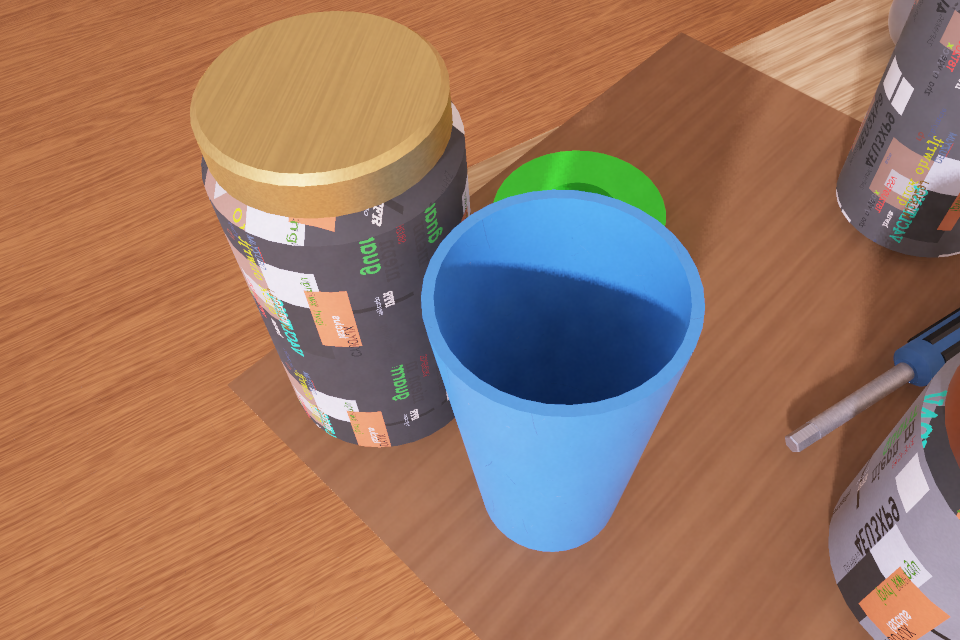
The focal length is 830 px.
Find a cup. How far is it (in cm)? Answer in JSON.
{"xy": [561, 339], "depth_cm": 25.9}
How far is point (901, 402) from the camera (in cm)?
30.2
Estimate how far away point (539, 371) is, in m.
0.272
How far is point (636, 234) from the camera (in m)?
0.214
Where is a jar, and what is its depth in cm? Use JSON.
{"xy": [339, 208], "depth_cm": 19.8}
